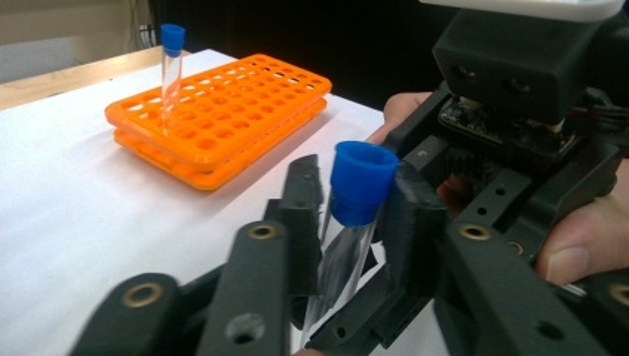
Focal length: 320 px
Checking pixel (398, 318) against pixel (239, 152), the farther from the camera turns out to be pixel (239, 152).
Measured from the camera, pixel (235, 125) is 0.309 meters away.
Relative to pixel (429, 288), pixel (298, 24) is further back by 1.040 meters.
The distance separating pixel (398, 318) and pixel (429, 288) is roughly 0.035 meters.
